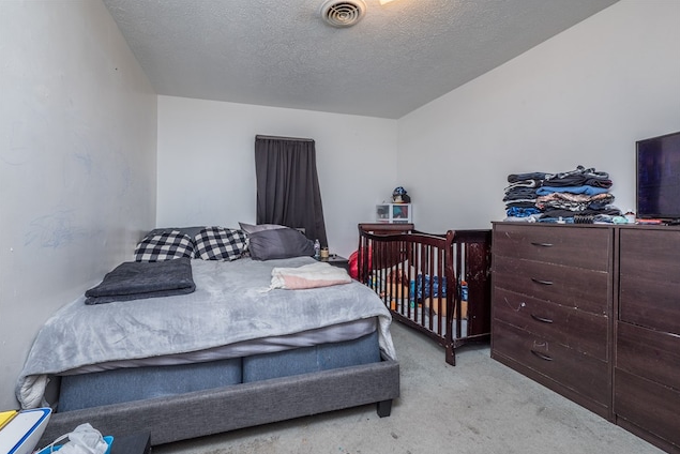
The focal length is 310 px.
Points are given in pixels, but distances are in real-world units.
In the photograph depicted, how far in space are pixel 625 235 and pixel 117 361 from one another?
2.32 metres

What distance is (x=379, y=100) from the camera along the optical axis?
354 centimetres

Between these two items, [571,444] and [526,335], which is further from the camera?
[526,335]

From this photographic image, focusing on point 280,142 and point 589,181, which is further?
point 280,142

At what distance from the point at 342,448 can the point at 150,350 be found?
0.92 metres

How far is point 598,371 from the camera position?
5.24ft

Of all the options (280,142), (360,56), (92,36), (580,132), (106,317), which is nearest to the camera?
(106,317)

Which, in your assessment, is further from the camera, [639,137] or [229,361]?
[639,137]

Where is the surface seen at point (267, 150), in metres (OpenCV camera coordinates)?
(-0.85, -0.89, 3.65)

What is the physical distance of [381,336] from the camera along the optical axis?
5.45ft

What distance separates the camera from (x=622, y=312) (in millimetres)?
1501

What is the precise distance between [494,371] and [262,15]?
275 cm

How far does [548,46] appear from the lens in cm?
230

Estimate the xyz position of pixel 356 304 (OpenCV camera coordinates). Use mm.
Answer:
(80, 393, 1582)

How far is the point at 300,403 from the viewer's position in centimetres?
145

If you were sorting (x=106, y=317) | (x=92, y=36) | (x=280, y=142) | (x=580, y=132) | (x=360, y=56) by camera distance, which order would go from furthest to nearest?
(x=280, y=142)
(x=360, y=56)
(x=580, y=132)
(x=92, y=36)
(x=106, y=317)

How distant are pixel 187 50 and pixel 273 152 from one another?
139 cm

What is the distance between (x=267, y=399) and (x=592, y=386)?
65.0 inches

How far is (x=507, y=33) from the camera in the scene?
2226 mm

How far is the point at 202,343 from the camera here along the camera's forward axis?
135 cm

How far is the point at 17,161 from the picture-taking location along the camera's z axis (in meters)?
1.13

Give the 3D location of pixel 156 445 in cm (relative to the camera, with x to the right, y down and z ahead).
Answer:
(-80, 95, 135)

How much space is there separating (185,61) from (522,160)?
2.88 meters
